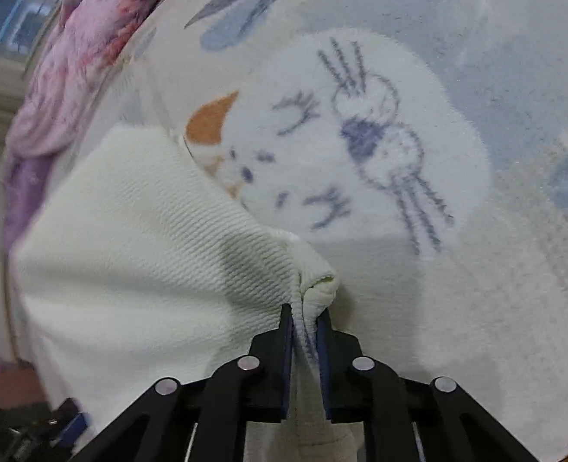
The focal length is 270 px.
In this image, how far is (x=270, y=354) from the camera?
8.2 cm

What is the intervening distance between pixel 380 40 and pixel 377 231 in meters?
0.107

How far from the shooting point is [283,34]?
0.145 meters

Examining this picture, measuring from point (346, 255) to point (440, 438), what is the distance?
8.3cm

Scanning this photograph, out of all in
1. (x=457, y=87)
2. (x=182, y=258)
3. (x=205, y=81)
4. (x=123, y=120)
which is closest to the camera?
(x=457, y=87)

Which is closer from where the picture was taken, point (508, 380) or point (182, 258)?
point (508, 380)

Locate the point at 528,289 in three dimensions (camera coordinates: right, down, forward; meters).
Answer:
(0.099, 0.022, 0.072)

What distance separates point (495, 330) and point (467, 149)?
77 mm

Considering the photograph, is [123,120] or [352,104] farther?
[123,120]

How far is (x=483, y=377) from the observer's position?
77 millimetres

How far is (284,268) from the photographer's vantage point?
0.117 meters

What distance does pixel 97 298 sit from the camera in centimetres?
14.2

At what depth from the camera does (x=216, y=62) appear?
17.5cm

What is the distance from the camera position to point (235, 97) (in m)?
0.158

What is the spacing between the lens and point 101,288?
140mm

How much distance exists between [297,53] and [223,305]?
15.1cm

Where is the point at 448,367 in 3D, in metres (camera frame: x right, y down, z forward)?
(0.069, 0.057, 0.086)

